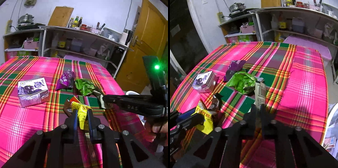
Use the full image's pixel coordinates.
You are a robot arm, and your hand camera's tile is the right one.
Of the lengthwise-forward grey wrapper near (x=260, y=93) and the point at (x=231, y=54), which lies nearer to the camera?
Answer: The lengthwise-forward grey wrapper near (x=260, y=93).
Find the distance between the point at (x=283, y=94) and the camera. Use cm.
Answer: Close to 14.7 centimeters.
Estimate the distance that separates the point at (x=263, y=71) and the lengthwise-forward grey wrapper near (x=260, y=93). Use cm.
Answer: I'd say 8.7 centimeters.
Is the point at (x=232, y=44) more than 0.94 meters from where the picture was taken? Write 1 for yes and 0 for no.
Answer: 0
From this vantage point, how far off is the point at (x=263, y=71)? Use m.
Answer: Roughly 0.204 meters.
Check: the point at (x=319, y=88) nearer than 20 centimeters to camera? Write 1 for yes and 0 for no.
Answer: 1
